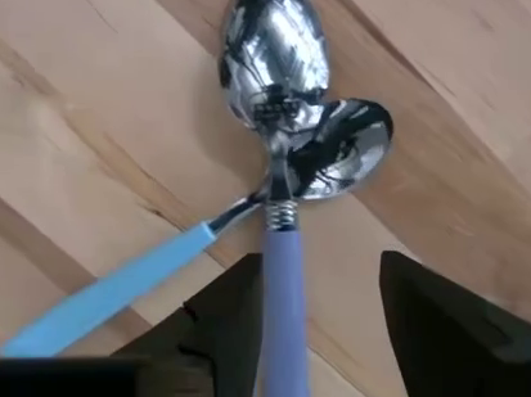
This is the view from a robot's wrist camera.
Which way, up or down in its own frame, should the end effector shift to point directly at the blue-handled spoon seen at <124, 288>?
Down.
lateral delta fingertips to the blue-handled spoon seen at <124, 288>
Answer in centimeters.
7.0 centimeters to the left.
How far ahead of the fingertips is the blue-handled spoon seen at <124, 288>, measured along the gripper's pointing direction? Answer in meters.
Around 0.036 meters.
